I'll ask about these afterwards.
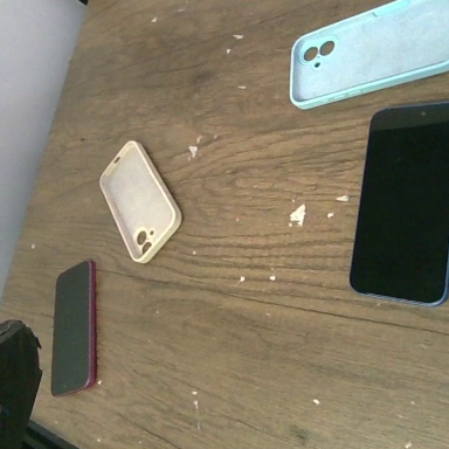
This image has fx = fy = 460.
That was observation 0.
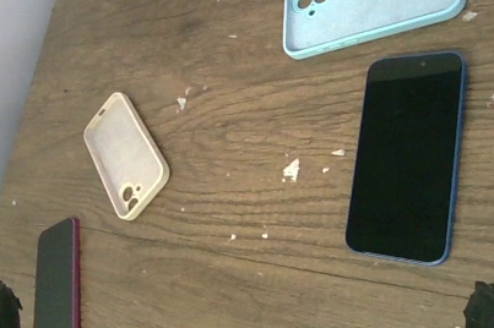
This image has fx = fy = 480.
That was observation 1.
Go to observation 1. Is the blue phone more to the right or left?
right
